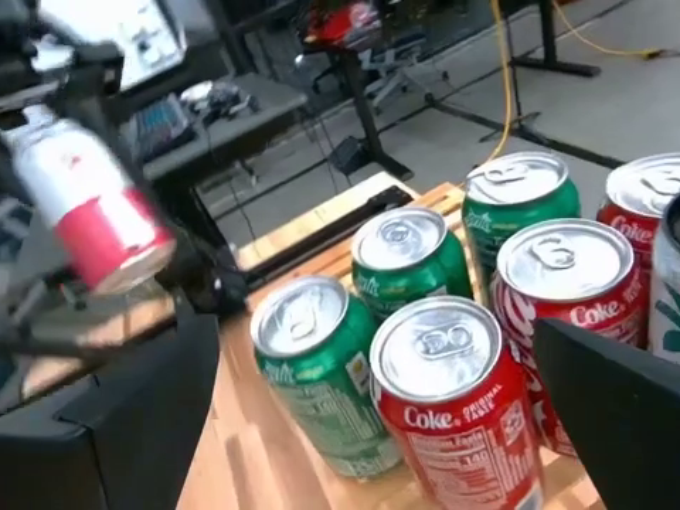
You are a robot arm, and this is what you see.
- Where along the depth axis is the surface at (422, 458), counting from the camera? Answer in centimetres. Tell me briefly.
- Looks like 18.7 cm.
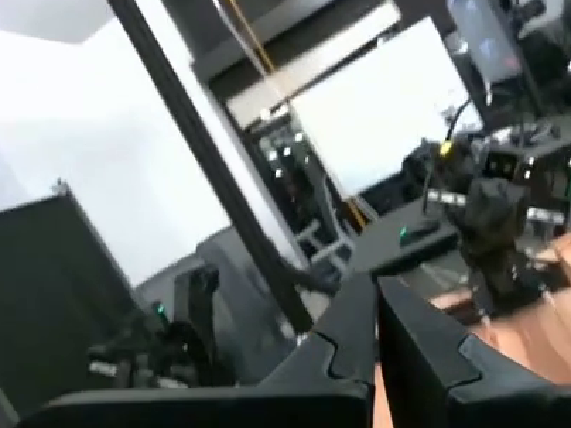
- Where along the depth axis is the surface at (92, 24), counting from the camera? Answer in centimetres. Tell me briefly.
- Looks like 353.2 cm.
